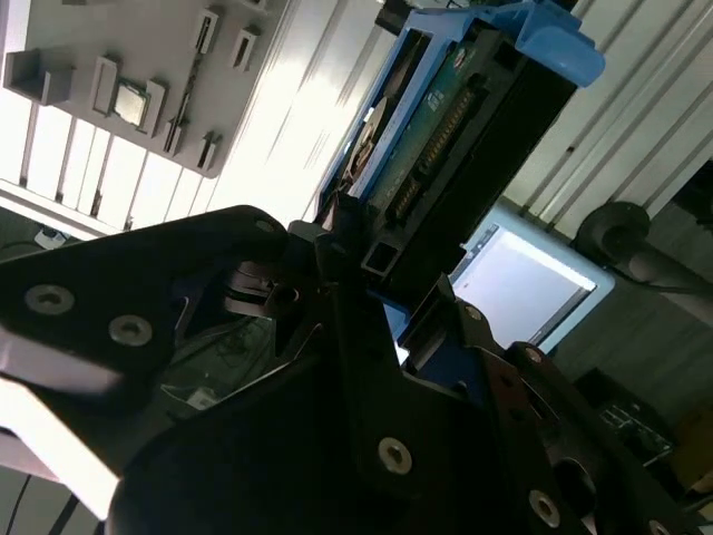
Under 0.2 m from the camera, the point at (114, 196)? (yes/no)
No.
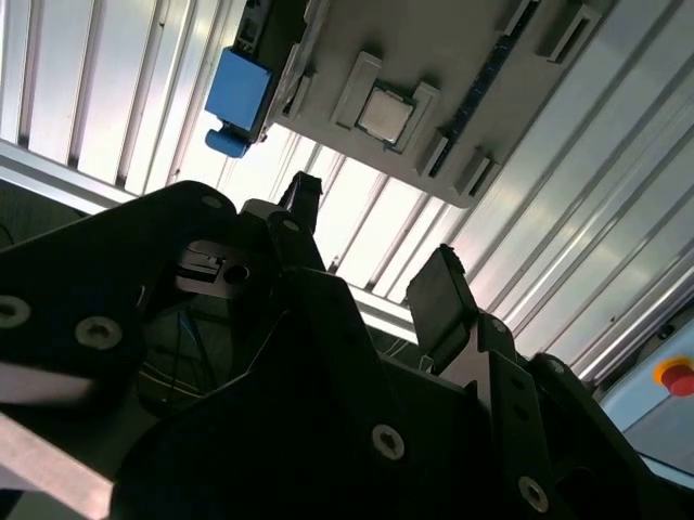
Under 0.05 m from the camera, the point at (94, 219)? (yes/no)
No.
